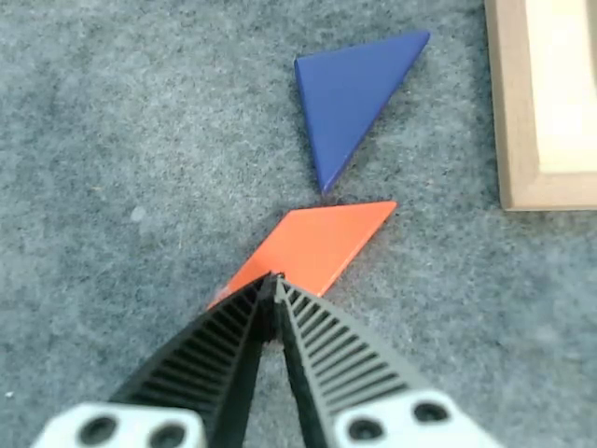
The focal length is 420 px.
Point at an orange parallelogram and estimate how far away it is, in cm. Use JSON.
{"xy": [318, 245], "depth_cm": 13.2}
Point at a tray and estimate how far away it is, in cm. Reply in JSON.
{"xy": [517, 104], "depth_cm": 13.7}
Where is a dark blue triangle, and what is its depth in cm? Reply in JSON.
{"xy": [350, 90], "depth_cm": 13.9}
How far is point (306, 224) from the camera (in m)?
0.134
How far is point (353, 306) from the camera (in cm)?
13.6
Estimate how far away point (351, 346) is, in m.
0.091
